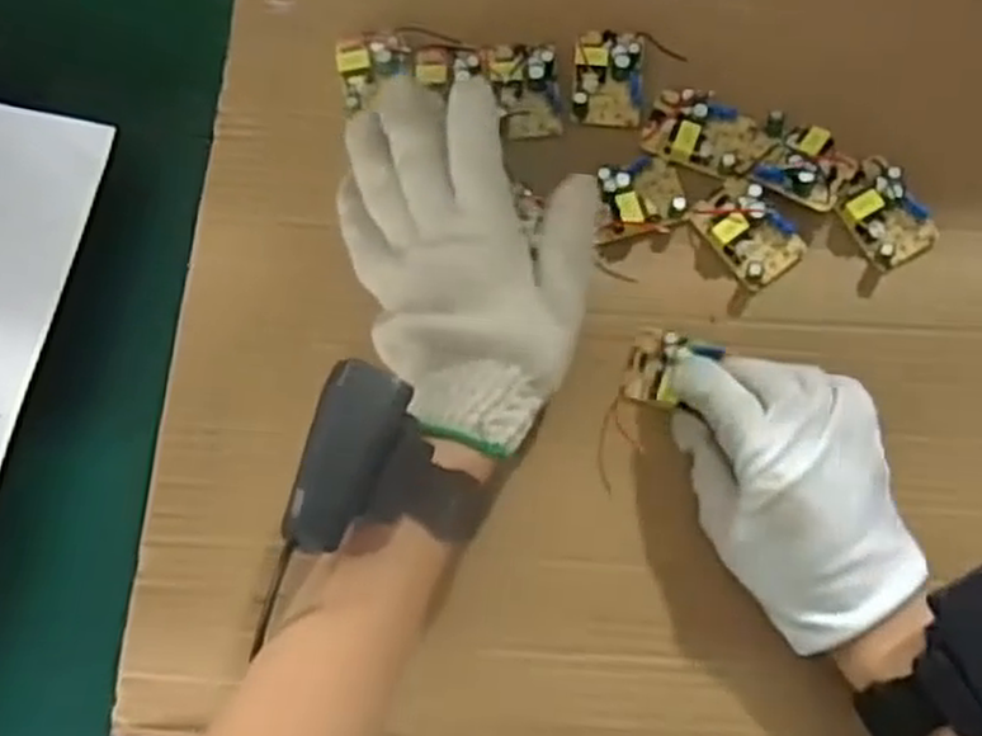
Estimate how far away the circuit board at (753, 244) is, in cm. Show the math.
Opposite edges: (713, 194), (785, 275)
True size ≈ 5.2 cm
Size in pixels = sqrt((785 - 713)^2 + (275 - 194)^2) = 108 px
Focal length ≈ 990 px
Depth = focal length * true size / size in pixels = 990 * 5.2 / 108 = 47.7 cm
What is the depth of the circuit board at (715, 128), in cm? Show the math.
Opposite edges: (654, 105), (766, 157)
True size ≈ 6.1 cm
Size in pixels = sqrt((766 - 654)^2 + (157 - 105)^2) = 123 px
Depth = focal length * true size / size in pixels = 990 * 6.1 / 123 = 49.1 cm
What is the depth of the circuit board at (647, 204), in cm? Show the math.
Opposite edges: (600, 199), (687, 199)
True size ≈ 4.2 cm
Size in pixels = 687 - 600 = 87 px
Depth = focal length * true size / size in pixels = 990 * 4.2 / 87 = 47.8 cm
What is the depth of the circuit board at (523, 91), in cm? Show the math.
Opposite edges: (523, 44), (523, 140)
True size ≈ 4.8 cm
Size in pixels = 140 - 44 = 96 px
Depth = focal length * true size / size in pixels = 990 * 4.8 / 96 = 49.5 cm
